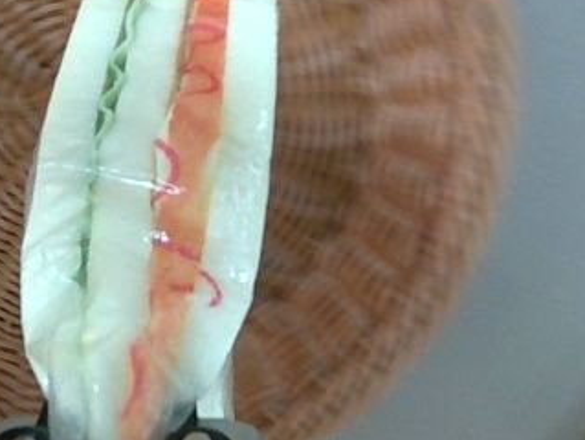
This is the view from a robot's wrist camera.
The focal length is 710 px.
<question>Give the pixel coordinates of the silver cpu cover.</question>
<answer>silver cpu cover not found</answer>
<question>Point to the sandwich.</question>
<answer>(154, 244)</answer>
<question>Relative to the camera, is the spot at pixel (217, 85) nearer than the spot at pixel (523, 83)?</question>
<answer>yes</answer>
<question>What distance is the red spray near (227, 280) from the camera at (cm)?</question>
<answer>red spray not found</answer>
